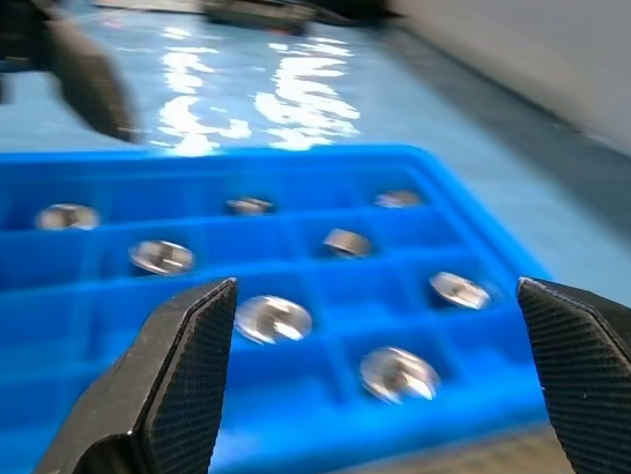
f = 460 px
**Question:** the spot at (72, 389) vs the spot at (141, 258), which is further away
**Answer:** The spot at (141, 258)

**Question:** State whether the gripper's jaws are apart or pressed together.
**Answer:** The gripper's jaws are apart.

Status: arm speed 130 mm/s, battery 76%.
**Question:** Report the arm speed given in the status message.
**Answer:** The arm speed is 130 mm/s.

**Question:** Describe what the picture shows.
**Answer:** Two dark ridged gripper fingers frame a blue compartmented tray holding several shiny metal pieces, on a glossy light-blue surface.

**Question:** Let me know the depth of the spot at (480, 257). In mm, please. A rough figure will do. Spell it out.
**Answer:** Two hundred fifty-four millimetres

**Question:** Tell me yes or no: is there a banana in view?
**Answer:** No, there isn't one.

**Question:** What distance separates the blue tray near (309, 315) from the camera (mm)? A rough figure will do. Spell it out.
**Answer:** Two hundred thirty-four millimetres

